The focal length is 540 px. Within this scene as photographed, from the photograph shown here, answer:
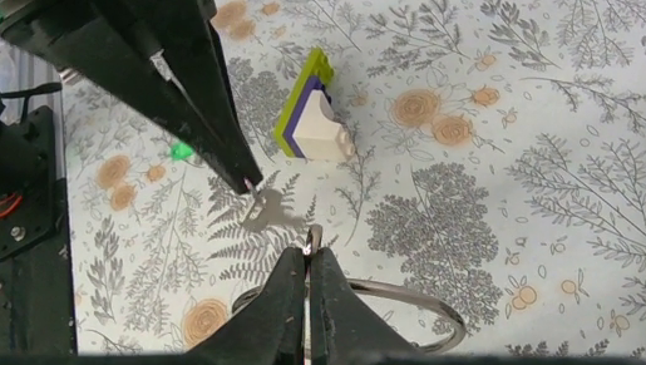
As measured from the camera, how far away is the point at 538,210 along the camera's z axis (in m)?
0.363

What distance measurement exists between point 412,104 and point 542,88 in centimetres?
10.0

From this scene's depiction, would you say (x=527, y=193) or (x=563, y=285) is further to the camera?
(x=527, y=193)

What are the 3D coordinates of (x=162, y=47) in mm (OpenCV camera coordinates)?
(-57, -48, 192)

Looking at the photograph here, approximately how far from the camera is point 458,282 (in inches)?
13.95

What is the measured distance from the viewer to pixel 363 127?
45.5cm

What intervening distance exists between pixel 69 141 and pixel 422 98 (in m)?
0.390

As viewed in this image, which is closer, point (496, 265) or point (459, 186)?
point (496, 265)

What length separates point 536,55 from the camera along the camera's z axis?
1.419 ft

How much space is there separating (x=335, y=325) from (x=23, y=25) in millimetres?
139

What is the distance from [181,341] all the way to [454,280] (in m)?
0.206

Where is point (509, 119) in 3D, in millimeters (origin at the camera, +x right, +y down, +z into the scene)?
(140, -47, 409)

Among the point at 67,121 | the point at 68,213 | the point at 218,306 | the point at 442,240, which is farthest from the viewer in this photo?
the point at 67,121

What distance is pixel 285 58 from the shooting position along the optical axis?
0.537 meters

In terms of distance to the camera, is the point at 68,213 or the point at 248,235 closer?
the point at 248,235

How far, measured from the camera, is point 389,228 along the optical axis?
0.394 m

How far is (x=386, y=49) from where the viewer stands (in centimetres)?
49.4

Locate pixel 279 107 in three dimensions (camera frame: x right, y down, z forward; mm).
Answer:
(-41, -69, 504)

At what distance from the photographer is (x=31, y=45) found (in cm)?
17.1

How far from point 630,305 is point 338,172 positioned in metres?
0.222

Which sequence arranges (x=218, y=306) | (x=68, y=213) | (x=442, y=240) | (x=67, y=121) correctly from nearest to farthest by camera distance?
(x=442, y=240) < (x=218, y=306) < (x=68, y=213) < (x=67, y=121)

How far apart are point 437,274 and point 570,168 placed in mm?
116

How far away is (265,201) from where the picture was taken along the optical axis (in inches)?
17.67
